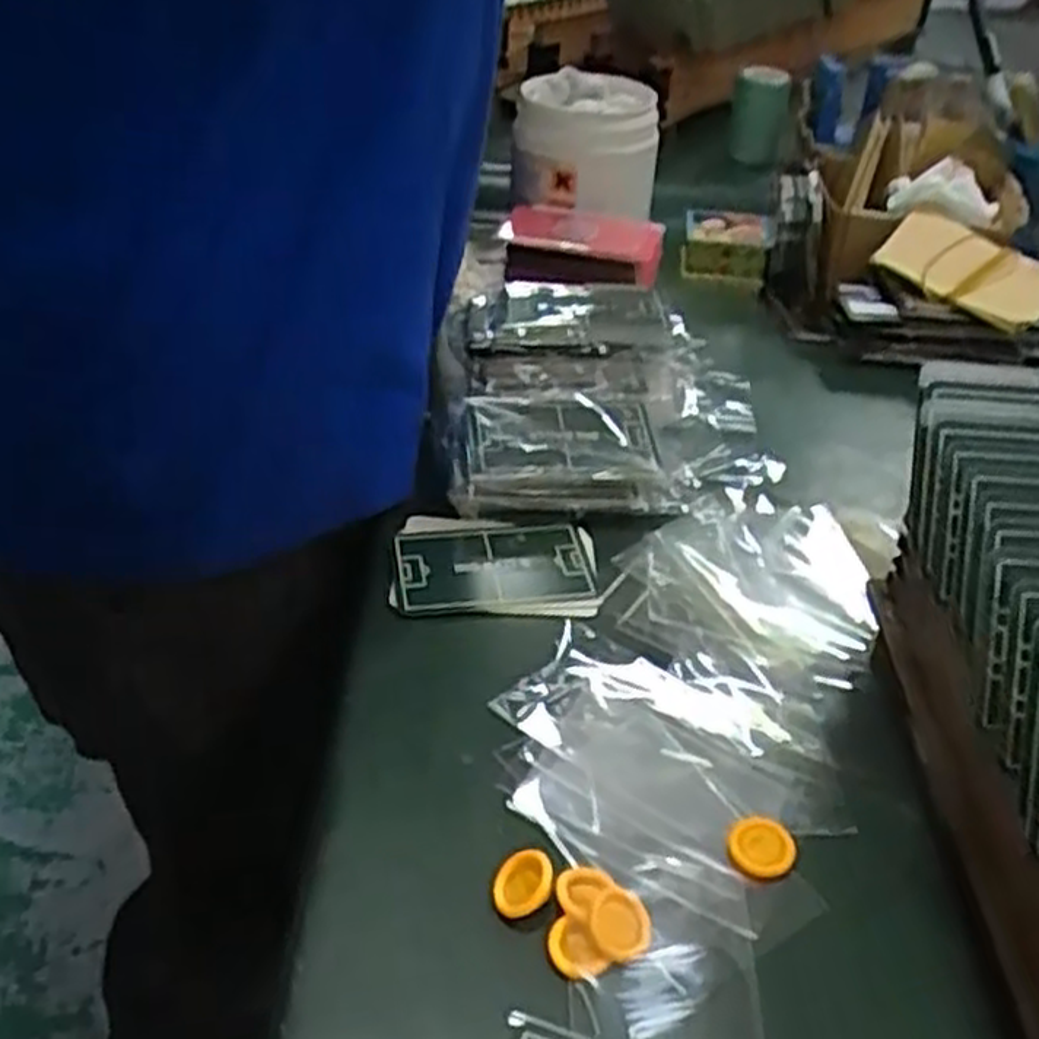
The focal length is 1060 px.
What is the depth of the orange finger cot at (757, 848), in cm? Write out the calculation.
Edges: (726, 848), (797, 848)
Physical size ≈ 2.3 cm
Size in pixels = 797 - 726 = 71 px
Depth = focal length × physical size / size in pixels = 1060 × 2.3 / 71 = 34.3 cm
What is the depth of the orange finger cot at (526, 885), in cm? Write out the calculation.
Edges: (522, 849), (522, 920)
Physical size ≈ 2.2 cm
Size in pixels = 920 - 849 = 71 px
Depth = focal length × physical size / size in pixels = 1060 × 2.2 / 71 = 32.8 cm
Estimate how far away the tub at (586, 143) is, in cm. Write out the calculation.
Edges: (586, 71), (586, 212)
Physical size ≈ 9.2 cm
Size in pixels = 212 - 71 = 141 px
Depth = focal length × physical size / size in pixels = 1060 × 9.2 / 141 = 69.2 cm
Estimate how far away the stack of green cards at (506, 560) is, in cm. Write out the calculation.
Edges: (392, 568), (597, 568)
Physical size ≈ 8.8 cm
Size in pixels = 597 - 392 = 205 px
Depth = focal length × physical size / size in pixels = 1060 × 8.8 / 205 = 45.5 cm
